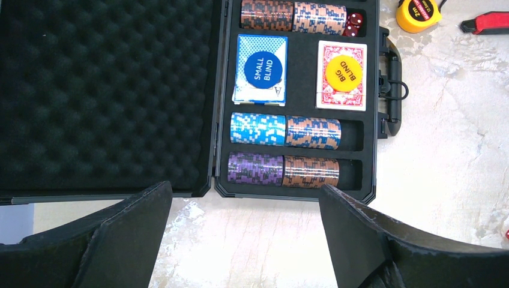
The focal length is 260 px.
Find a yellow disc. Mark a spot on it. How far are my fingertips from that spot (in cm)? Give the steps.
Where the fingertips would meet: at (244, 188), depth ≈ 14.8 cm
Yellow disc: at (343, 70), depth ≈ 33.6 cm
Ahead = object depth - fingertip depth = 33.6 - 14.8 = 18.8 cm
Right of the fingertips ≈ 11.9 cm
Down from the fingertips ≈ -12.1 cm
Total distance = √(ahead² + right² + down²) = √(18.8² + 11.9² + (-12.1)²) = 25.3 cm
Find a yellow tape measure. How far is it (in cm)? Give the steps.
Position in the image: (418, 13)
Edge pixels: (396, 16), (441, 16)
Size in the image = 441 - 396 = 45 px
True size ≈ 6.7 cm
Depth = focal length · true size / size in the image = 260 · 6.7 / 45 = 38.7 cm
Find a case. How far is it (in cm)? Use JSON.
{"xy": [117, 67], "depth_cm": 26.6}
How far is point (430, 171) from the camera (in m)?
0.394
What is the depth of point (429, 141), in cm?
39.8
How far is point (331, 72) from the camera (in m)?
0.335
